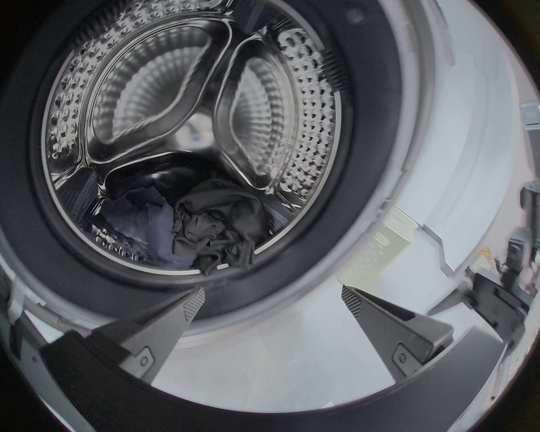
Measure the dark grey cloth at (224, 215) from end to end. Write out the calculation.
Real span: about 13.2 cm
Endpoints: (197, 257), (243, 188)
Span in pixels = sqrt((243 - 197)^2 + (257 - 188)^2) = 83 px
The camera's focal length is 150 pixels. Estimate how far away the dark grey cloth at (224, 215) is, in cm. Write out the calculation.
Distance = focal length * real span / span in pixels = 150 * 13.2 / 83 = 23.9 cm
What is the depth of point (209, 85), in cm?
20.2
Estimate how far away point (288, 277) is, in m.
0.182
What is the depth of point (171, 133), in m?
0.220
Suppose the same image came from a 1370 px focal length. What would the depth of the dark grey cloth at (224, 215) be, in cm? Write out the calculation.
Distance = focal length * real span / span in pixels = 1370 * 13.2 / 83 = 217.9 cm
